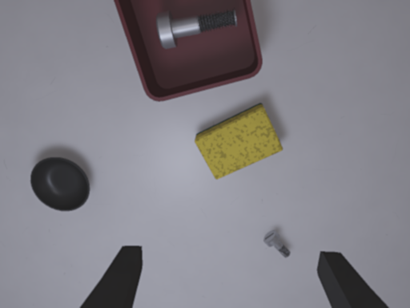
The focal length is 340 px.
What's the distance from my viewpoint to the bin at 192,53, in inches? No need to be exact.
roughly 16 inches
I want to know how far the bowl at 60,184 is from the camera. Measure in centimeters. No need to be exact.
roughly 47 centimeters
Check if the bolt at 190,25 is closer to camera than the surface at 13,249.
yep
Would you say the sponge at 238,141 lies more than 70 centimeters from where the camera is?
nope
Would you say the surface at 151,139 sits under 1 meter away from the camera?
yep
